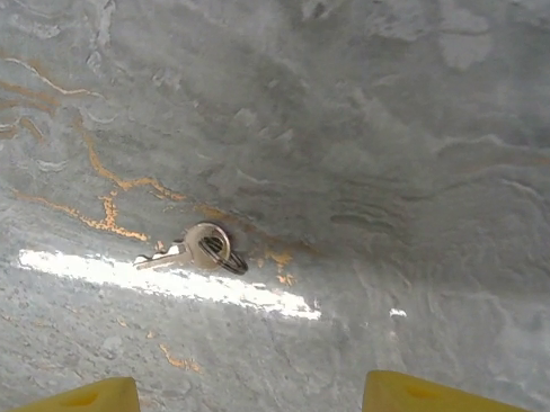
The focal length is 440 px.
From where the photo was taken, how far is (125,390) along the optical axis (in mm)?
81

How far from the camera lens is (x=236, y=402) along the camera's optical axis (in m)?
0.14

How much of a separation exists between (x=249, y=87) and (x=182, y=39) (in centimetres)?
2.1

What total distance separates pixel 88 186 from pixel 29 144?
0.79 inches

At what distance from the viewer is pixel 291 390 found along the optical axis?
135 millimetres

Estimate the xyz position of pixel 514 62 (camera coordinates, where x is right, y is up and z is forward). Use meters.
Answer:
(0.056, 0.034, 0.108)

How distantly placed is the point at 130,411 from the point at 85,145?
0.238 feet

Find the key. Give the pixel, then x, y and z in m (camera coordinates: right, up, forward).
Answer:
(194, 248), at (-0.023, -0.012, 0.126)

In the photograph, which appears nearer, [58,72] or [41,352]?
[58,72]

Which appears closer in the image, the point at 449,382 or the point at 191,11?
the point at 191,11

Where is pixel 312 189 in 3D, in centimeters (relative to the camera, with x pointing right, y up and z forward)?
(1.0, 0.4, 11.9)

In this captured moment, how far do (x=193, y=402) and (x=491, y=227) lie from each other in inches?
4.10

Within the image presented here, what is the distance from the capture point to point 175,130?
11.7 centimetres

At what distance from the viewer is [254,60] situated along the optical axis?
112mm

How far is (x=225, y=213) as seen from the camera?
12.2 centimetres

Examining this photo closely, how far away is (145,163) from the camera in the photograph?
0.395 ft

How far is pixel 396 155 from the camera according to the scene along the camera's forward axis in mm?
115
